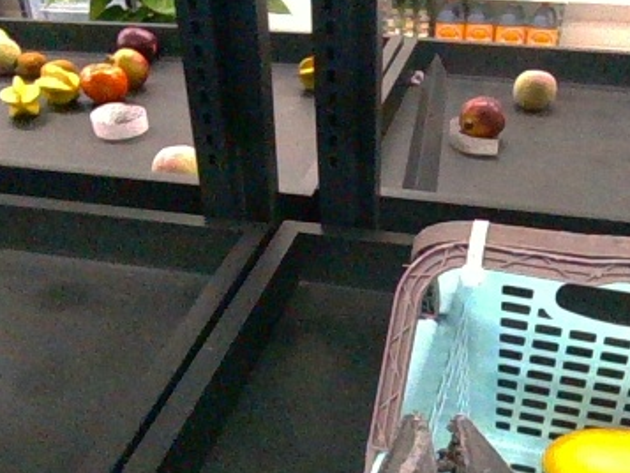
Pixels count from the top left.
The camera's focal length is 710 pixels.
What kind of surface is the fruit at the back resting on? The fruit is resting on dark, flat display shelves, like those in a grocery store.
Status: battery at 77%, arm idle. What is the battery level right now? The battery is at 77%.
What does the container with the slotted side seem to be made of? Molded plastic.
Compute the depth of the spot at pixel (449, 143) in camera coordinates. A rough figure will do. 48 in
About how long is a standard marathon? A standard marathon is about 42.2 kilometers, or 26.2 miles, long.
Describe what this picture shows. A light blue basket with a brown rim and a yellow item inside sits in front of dark shelves that hold scattered fruit, with gripper tips visible at the bottom edge.
